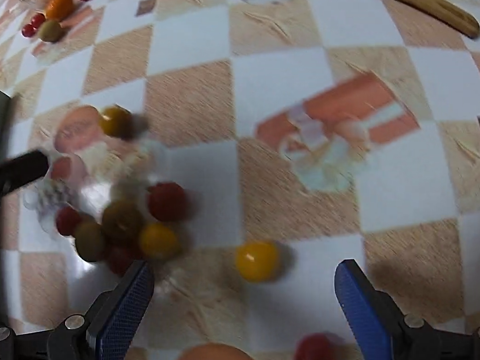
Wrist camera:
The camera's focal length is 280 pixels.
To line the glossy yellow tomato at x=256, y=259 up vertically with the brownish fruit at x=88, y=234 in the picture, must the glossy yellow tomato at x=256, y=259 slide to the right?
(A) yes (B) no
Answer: B
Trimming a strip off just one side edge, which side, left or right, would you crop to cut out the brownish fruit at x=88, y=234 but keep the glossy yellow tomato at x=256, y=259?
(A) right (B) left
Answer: B
